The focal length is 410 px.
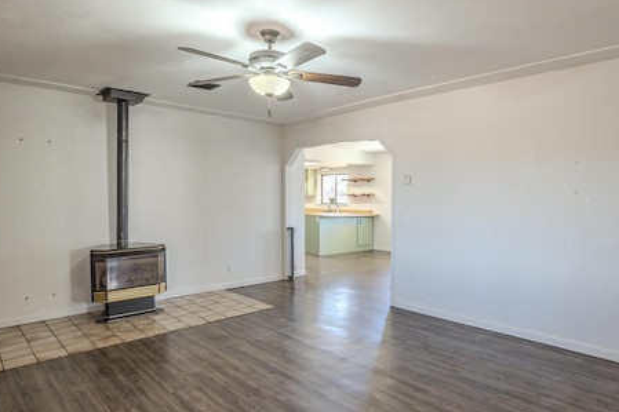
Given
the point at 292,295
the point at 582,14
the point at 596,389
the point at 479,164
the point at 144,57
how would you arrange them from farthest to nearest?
the point at 292,295 → the point at 479,164 → the point at 144,57 → the point at 596,389 → the point at 582,14

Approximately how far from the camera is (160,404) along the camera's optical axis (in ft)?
9.79

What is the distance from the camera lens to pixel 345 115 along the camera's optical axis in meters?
5.81

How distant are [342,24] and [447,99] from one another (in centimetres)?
222

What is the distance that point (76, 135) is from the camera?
5.03m

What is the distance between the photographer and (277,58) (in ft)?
9.43

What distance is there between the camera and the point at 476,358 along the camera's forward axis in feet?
11.6

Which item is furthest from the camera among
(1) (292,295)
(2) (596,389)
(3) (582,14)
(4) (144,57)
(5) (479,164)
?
(1) (292,295)

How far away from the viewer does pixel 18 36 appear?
318 centimetres

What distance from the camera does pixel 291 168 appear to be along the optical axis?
7.01 metres

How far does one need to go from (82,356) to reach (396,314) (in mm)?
3198

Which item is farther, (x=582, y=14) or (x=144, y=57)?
(x=144, y=57)

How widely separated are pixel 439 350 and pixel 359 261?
4.79m

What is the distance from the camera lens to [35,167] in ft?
15.8

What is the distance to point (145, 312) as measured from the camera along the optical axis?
513cm

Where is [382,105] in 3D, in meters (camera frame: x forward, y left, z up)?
(5.18, -0.97, 1.32)

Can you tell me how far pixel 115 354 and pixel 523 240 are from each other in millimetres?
3988

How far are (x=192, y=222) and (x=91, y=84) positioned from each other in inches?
87.5

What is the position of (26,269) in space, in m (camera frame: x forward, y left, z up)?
(4.82, 3.08, -0.68)

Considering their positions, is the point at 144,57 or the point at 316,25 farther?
the point at 144,57

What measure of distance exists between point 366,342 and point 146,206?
134 inches

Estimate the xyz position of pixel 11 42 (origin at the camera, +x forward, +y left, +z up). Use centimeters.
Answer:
(330, 230, 129)
